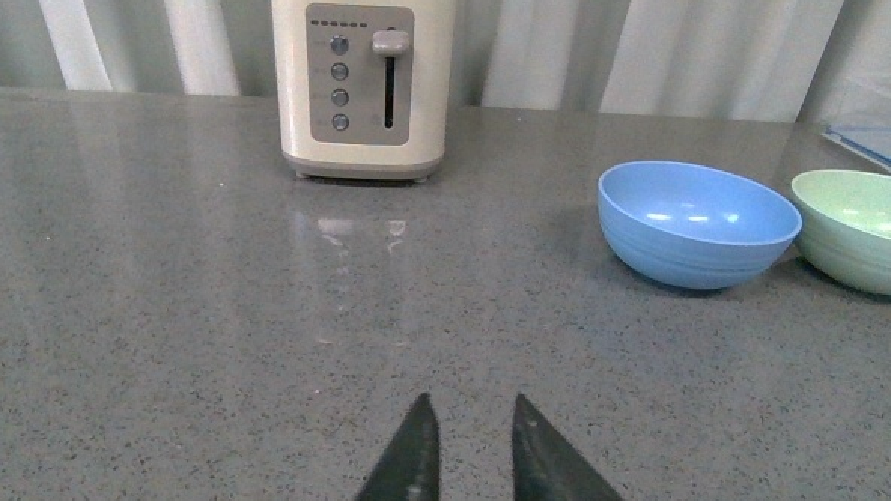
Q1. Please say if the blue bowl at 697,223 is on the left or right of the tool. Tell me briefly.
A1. Hmm, right.

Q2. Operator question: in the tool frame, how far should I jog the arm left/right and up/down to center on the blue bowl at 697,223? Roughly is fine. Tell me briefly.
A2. Move 217 mm right and 120 mm down.

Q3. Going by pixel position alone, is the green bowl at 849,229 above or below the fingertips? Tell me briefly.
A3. In the camera image, the green bowl at 849,229 is above the fingertips.

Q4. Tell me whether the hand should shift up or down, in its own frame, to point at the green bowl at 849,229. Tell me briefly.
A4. Shift down.

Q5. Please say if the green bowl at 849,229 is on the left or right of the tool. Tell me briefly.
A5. Hmm, right.

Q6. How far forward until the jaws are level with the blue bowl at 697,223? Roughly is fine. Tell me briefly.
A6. Looks like 352 mm.

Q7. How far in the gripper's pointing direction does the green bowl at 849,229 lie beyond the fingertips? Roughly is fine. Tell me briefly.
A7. Around 281 mm forward.

